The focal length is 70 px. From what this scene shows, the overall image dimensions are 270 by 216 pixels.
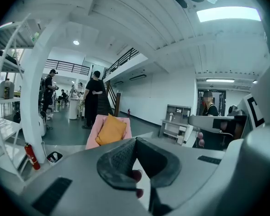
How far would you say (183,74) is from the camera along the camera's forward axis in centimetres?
219.9

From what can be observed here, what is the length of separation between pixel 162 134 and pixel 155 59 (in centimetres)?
272.1

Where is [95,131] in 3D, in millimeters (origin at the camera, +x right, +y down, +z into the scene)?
(-612, 370, 979)

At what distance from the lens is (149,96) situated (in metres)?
3.484

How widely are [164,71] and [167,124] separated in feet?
7.709

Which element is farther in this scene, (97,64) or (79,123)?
(97,64)

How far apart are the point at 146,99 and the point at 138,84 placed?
113.4 centimetres

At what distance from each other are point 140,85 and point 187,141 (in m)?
3.602

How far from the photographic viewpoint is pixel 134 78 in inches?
139.41

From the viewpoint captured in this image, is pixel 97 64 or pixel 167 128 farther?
pixel 97 64

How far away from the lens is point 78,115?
2508 mm

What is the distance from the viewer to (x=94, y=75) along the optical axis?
168.5cm

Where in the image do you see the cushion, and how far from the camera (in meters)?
(110, 130), 1.017 meters

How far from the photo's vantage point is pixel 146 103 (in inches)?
142.57

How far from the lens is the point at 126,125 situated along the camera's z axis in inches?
48.91

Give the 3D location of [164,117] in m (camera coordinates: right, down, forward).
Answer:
(1.239, 0.409, 2.817)

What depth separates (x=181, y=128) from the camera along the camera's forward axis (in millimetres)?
1863

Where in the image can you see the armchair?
(95, 131)

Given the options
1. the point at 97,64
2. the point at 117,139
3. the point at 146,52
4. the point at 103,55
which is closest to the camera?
the point at 117,139
